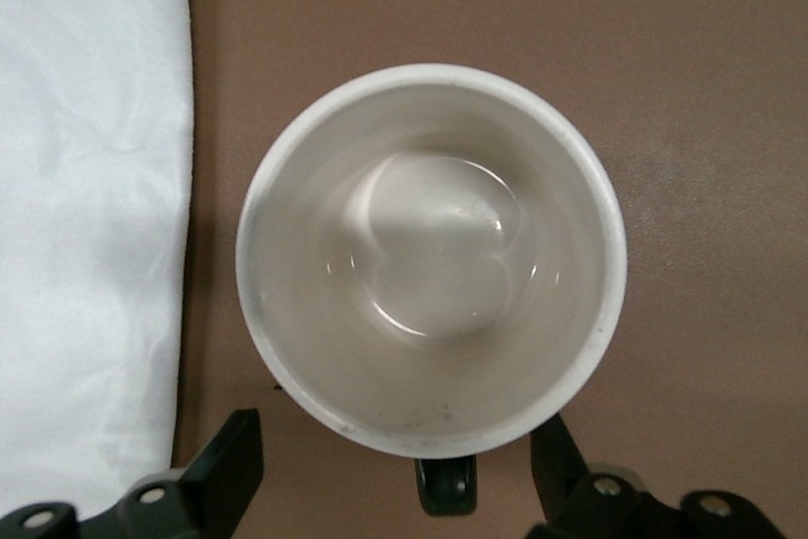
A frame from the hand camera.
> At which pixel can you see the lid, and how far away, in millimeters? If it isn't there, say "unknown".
unknown
